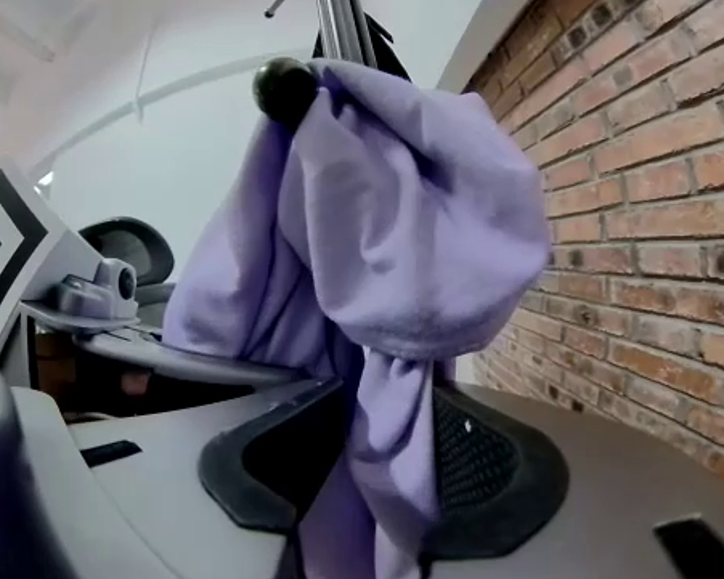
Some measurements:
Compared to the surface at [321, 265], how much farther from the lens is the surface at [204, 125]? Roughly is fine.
893 mm
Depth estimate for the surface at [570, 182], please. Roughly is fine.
354 mm
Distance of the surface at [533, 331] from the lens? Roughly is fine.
570 mm
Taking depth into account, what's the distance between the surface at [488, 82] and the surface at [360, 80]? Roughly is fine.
713 mm
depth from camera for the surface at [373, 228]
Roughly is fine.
83 mm
